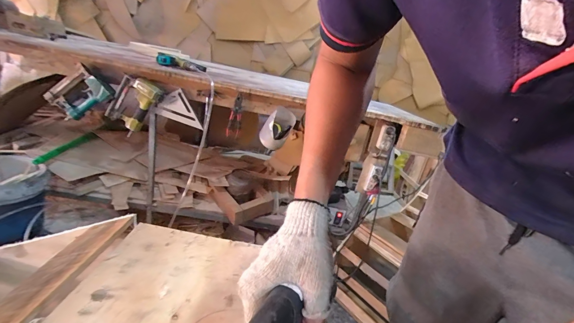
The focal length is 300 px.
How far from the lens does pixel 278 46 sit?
221.3cm

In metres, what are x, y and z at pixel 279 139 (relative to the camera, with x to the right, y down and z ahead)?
(-0.030, -0.084, 1.142)

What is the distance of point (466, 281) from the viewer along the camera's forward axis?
429 millimetres

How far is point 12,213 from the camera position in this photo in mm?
1008

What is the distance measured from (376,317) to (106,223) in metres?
0.933

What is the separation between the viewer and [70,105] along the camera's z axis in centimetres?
113.2

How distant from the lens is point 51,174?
1.141 metres

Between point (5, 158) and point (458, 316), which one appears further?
point (5, 158)

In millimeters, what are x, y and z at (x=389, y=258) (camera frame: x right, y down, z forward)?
(410, 388, 1186)

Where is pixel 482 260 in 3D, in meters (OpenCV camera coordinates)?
(0.267, 0.136, 0.404)

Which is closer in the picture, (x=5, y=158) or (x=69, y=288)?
(x=69, y=288)

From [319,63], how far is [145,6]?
226.8cm

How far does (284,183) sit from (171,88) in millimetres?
688

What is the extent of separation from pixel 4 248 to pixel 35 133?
1.121 meters

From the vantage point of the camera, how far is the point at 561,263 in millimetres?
329

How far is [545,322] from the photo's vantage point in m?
0.337

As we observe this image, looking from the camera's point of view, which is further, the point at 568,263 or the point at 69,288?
the point at 69,288

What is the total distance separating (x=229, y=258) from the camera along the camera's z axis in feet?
1.890

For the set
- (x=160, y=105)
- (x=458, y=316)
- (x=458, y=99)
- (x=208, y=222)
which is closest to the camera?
(x=458, y=99)

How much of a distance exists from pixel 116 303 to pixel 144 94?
32.87 inches

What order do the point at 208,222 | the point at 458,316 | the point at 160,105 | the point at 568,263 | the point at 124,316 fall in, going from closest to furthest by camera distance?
the point at 568,263, the point at 124,316, the point at 458,316, the point at 160,105, the point at 208,222

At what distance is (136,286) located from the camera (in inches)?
18.47

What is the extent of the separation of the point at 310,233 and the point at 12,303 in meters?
0.436
